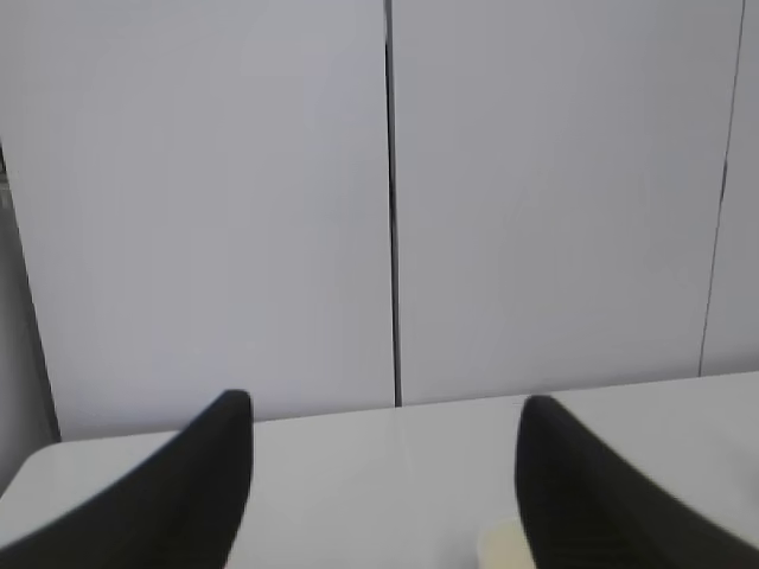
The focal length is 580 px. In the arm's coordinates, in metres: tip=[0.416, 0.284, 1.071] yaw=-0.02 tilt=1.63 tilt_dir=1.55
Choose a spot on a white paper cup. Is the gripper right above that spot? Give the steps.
White paper cup: pixel (505, 547)
Spot straight below the gripper: below the picture
Offset right in the picture ≈ 0.073 m
Offset up in the picture ≈ 0.192 m
Picture right, in the arm's axes = (cos(yaw), sin(yaw)) = (cos(-0.02), sin(-0.02)) = (1.000, -0.020)
Picture up, in the arm's axes = (-sin(yaw), cos(yaw)) = (0.020, 1.000)
Move = offset right · picture right + offset up · picture up = 0.073 · (1.000, -0.020) + 0.192 · (0.020, 1.000) = (0.077, 0.191) m
Goal = tip + move = (0.416, 0.284) + (0.077, 0.191) = (0.493, 0.475) m
Length of the move = √(0.077² + 0.191²) = 0.206 m
Lined up (within 0.02 m)? 0.206 ≥ 0.02, so no
